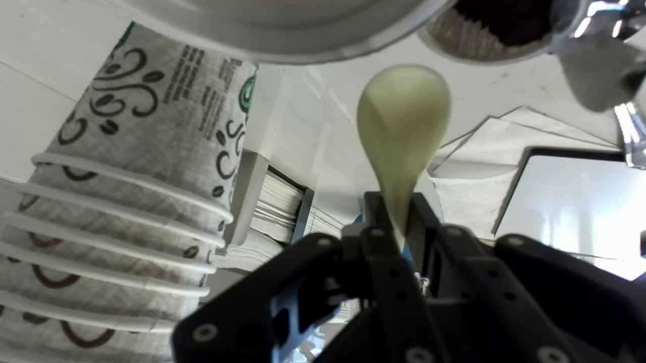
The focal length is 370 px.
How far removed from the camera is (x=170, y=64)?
15.9 centimetres

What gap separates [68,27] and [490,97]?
0.297 m

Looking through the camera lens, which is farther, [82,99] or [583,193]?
[583,193]

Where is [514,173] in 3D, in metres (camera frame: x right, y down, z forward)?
(0.158, -0.008, 0.311)

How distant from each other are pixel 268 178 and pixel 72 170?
33.2 centimetres

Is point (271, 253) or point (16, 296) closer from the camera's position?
point (16, 296)

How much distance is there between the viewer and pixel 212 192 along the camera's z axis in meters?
0.164

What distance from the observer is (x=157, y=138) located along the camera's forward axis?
0.487ft

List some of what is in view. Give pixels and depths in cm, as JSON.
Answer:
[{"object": "white spoon", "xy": [404, 110], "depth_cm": 15.3}, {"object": "white bowl", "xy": [303, 36], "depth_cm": 13.5}, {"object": "coffee pod", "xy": [484, 36], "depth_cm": 12.5}]

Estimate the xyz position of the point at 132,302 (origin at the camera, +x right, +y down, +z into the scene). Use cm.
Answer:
(-7.1, 4.4, 13.6)

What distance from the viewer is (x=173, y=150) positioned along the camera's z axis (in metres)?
0.151

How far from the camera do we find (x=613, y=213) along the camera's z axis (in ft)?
1.101

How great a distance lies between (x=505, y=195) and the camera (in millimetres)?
364

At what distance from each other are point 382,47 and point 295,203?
1.357 ft

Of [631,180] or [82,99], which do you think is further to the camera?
[631,180]

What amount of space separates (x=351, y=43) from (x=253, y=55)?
0.041 metres

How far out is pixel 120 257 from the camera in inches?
5.30

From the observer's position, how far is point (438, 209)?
0.466 meters
